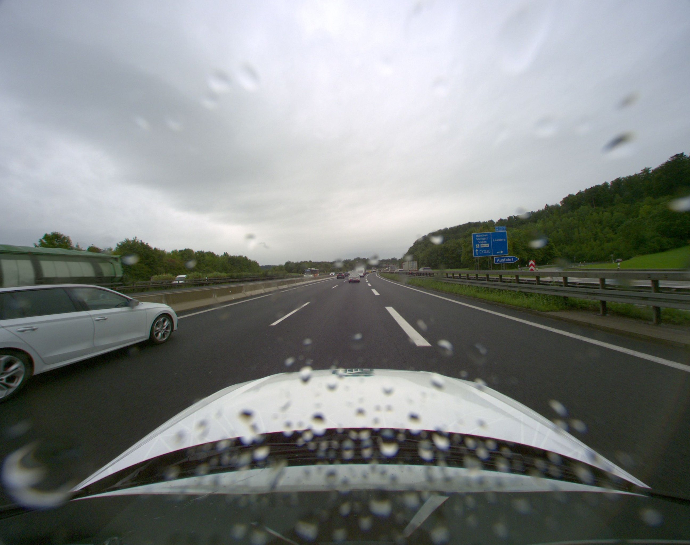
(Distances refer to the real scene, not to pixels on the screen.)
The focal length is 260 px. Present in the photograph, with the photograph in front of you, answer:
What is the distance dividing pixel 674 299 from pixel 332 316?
8398 millimetres

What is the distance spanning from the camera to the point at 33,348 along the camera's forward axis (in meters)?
3.51

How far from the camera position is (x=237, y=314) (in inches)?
386

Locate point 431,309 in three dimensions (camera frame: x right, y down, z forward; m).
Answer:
(3.30, 1.51, 10.39)

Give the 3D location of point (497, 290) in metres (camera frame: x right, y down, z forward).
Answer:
(7.39, 0.99, 12.91)

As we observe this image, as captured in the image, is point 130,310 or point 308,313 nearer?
point 130,310

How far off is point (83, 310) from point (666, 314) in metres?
12.7

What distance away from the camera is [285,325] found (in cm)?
759

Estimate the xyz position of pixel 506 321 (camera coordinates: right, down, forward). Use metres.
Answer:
(4.67, 1.48, 7.71)

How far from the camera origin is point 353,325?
748 cm

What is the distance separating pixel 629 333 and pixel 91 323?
1087 cm

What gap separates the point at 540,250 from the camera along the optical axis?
76.9 metres

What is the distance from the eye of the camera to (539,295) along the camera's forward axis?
9.93 meters

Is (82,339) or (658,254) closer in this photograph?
(82,339)

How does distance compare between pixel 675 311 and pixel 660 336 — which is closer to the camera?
pixel 660 336

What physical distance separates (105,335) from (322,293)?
15.3 metres

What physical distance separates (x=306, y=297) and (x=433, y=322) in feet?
34.4

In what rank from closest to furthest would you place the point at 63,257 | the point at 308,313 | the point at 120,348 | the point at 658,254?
1. the point at 120,348
2. the point at 308,313
3. the point at 63,257
4. the point at 658,254

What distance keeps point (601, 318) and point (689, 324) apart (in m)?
1.54

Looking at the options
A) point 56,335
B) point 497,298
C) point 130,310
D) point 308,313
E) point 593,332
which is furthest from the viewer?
point 497,298

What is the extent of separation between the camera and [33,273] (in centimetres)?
1270

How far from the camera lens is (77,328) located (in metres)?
4.04

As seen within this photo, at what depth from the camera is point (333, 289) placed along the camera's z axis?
23.6m
